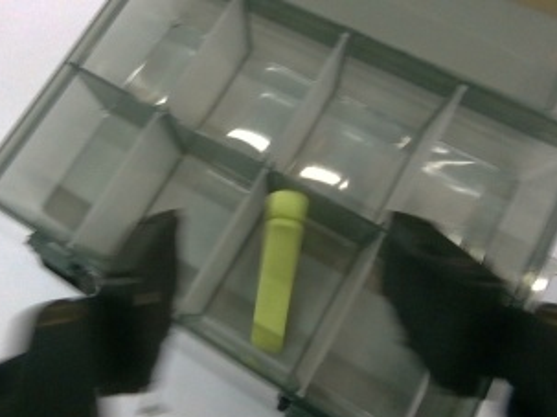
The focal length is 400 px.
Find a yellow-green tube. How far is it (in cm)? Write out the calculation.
Location: (276, 276)
Edge pixels: (260, 268), (295, 273)
Size in the image = sqrt((295 - 260)**2 + (273 - 268)**2) = 35 px
True size ~ 1.4 cm
Depth = focal length * true size / size in the image = 400 * 1.4 / 35 = 16.0 cm
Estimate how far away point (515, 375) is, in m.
0.063
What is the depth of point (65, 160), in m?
0.194
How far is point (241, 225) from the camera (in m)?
0.155
